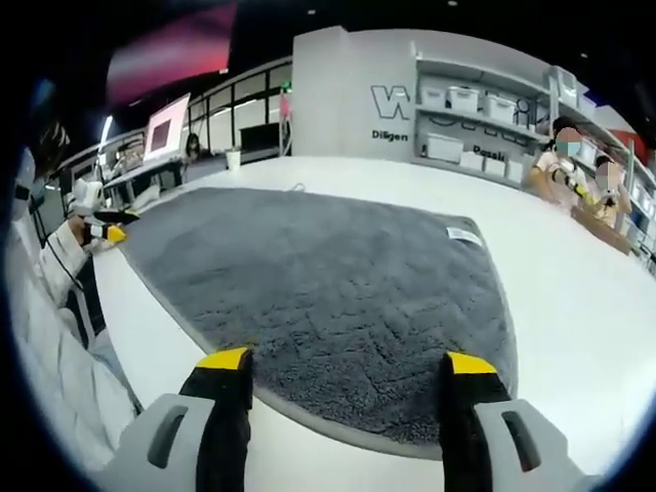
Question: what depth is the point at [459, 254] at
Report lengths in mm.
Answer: approx. 218 mm

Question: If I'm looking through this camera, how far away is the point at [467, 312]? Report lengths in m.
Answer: approx. 0.144 m

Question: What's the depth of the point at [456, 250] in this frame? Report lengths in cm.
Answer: approx. 22.6 cm

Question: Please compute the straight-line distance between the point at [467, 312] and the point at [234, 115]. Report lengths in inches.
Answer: approx. 199.2 in

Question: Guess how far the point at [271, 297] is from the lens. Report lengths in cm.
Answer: approx. 16.2 cm

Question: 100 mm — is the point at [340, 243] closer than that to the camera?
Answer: no

